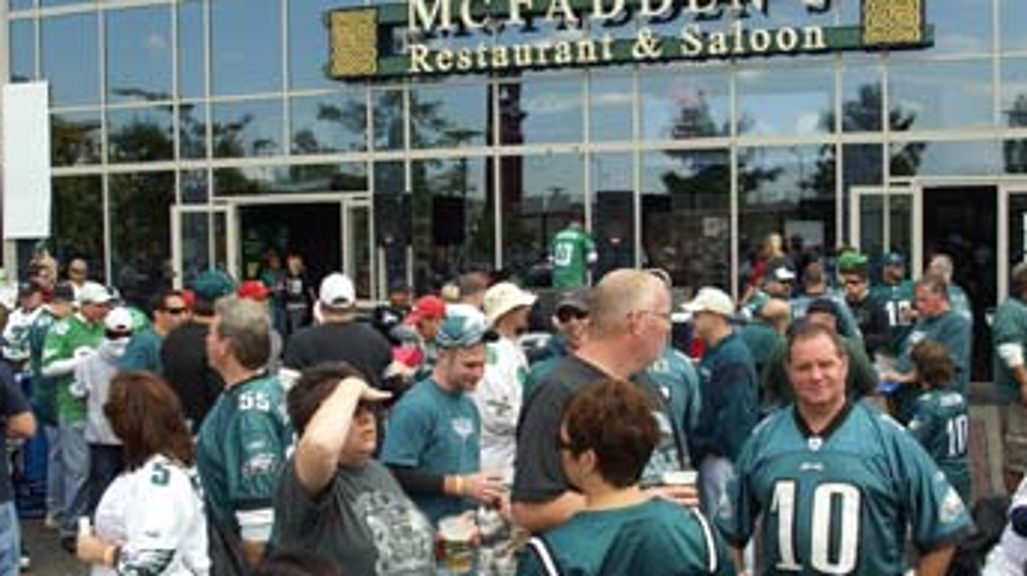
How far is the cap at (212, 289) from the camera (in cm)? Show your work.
Edges: (190, 287), (234, 287)
True size ≈ 21.5 cm
Apparent size = 234 - 190 = 44 px
Focal length ≈ 1120 px
Distance from the camera = focal length · true size / apparent size = 1120 · 21.5 / 44 = 547.3 cm
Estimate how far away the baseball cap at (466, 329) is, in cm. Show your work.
Edges: (436, 331), (491, 330)
True size ≈ 20.1 cm
Apparent size = √((491 - 436)² + (331 - 330)²) = 55 px
Distance from the camera = focal length · true size / apparent size = 1120 · 20.1 / 55 = 409.3 cm
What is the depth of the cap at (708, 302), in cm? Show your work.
Edges: (681, 306), (734, 311)
True size ≈ 26.7 cm
Apparent size = √((734 - 681)² + (311 - 306)²) = 53 px
Distance from the camera = focal length · true size / apparent size = 1120 · 26.7 / 53 = 564.2 cm
